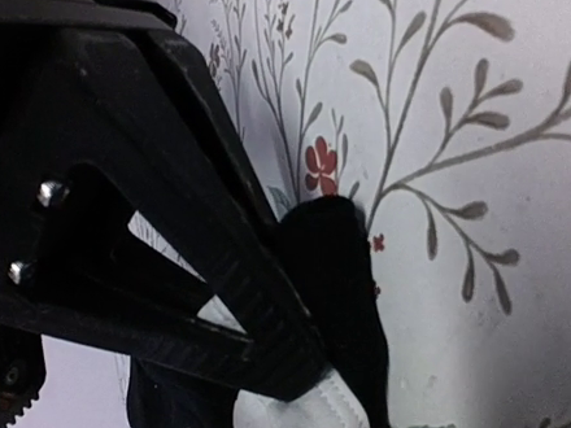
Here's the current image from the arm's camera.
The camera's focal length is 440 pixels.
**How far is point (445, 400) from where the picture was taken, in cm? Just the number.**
7.6

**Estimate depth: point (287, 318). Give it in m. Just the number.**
0.080

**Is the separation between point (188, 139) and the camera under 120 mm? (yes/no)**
Yes.

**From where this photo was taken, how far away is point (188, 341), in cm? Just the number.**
8.4

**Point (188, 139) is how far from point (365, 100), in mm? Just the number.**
41

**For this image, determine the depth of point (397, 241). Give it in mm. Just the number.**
87

